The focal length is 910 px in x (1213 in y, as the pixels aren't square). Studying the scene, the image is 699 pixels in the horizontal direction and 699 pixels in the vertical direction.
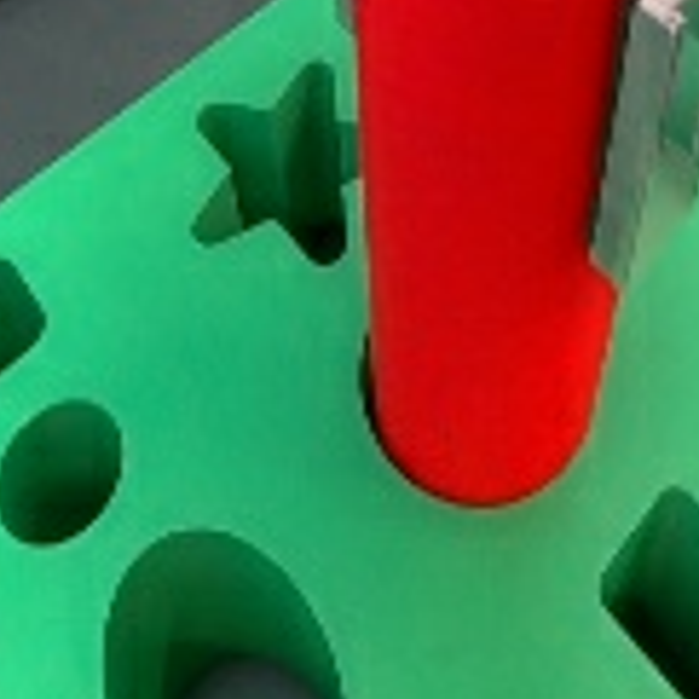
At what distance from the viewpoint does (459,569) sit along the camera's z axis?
0.590ft

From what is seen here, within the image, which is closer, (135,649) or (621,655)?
(621,655)

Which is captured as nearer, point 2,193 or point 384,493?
point 384,493

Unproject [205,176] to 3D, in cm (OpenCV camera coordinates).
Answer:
(-3.6, -3.3, 23.2)

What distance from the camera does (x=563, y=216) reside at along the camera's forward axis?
0.13 meters

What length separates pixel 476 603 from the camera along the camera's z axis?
177 millimetres

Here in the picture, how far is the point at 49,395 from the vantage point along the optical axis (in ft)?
0.68

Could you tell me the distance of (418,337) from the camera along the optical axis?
0.15 m

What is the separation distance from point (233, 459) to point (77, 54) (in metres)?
0.19

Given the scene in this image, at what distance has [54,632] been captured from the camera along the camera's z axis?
183 mm

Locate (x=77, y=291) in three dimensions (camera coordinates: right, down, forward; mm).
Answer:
(-63, -10, 219)

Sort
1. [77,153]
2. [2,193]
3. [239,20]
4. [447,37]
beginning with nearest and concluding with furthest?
[447,37]
[77,153]
[2,193]
[239,20]

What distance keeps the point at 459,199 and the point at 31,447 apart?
0.397ft

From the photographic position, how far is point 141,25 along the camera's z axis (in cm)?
34.8

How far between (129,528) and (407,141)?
0.10 m

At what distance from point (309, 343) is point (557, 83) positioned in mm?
103

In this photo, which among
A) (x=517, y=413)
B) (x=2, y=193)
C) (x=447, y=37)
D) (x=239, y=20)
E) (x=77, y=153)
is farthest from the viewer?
(x=239, y=20)

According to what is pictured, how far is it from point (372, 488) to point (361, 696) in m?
0.03

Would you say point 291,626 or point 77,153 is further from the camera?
point 77,153

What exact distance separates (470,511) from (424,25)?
92 millimetres

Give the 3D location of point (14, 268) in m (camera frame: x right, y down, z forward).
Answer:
(-0.080, -0.015, 0.225)

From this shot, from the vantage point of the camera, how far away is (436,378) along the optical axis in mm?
159

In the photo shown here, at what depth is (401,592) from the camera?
0.18 m
